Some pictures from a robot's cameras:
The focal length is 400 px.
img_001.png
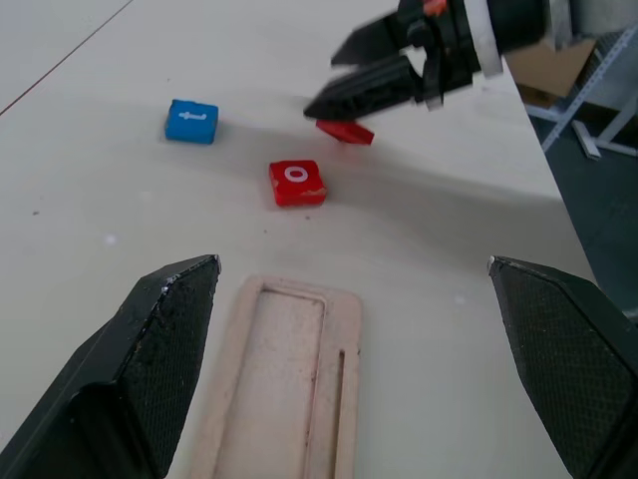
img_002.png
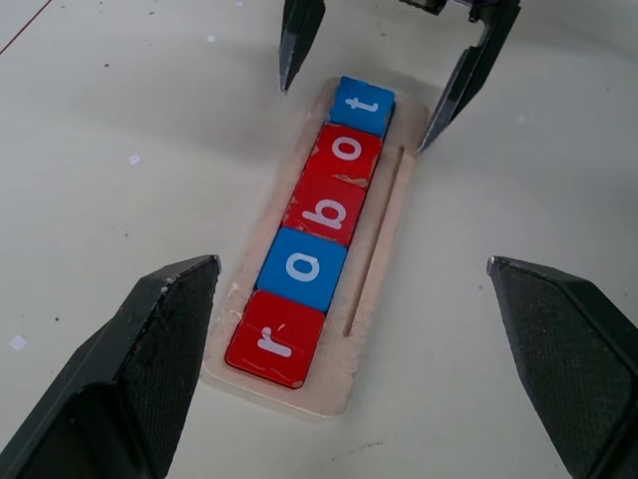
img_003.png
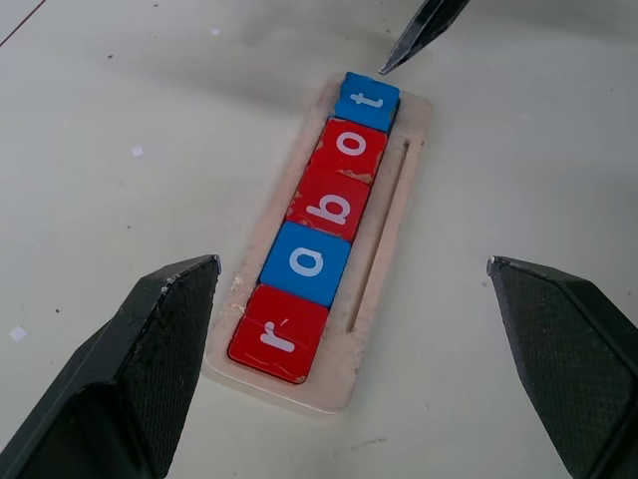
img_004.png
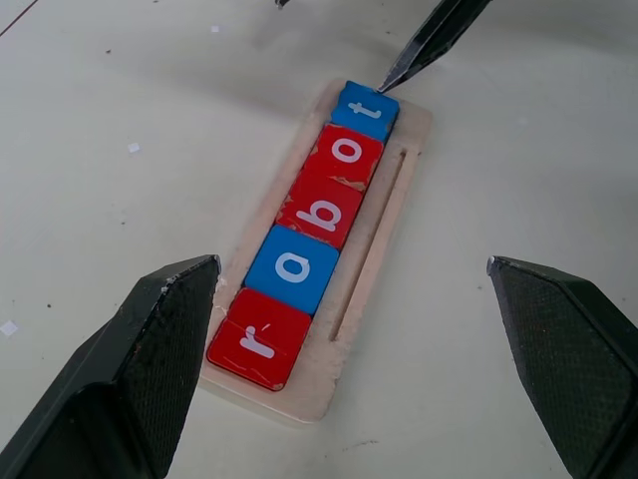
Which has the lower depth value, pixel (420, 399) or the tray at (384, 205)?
pixel (420, 399)
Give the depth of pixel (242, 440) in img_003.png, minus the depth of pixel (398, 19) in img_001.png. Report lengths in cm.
-8.9cm
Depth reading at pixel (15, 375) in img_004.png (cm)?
14.6cm
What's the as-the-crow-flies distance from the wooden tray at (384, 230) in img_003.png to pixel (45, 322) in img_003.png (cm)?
14.7cm
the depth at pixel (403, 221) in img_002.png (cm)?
18.9cm
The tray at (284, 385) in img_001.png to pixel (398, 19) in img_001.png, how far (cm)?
21.2cm
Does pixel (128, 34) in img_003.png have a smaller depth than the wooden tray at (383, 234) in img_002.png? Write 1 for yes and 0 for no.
0
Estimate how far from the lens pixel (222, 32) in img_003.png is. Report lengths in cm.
23.0cm
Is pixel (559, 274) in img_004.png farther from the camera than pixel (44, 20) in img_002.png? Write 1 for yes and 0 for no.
0
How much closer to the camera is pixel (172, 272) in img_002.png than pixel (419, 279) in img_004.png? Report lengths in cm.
9.3cm
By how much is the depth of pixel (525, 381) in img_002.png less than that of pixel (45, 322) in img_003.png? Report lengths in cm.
7.1cm
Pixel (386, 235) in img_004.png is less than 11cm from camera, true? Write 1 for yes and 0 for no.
0
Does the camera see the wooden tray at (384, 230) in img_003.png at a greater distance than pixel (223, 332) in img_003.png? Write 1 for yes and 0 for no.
1
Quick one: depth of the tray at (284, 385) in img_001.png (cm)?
16.8cm
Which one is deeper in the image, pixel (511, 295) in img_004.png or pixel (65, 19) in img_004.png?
pixel (65, 19) in img_004.png
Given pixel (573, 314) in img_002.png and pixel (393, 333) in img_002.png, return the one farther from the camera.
pixel (393, 333) in img_002.png
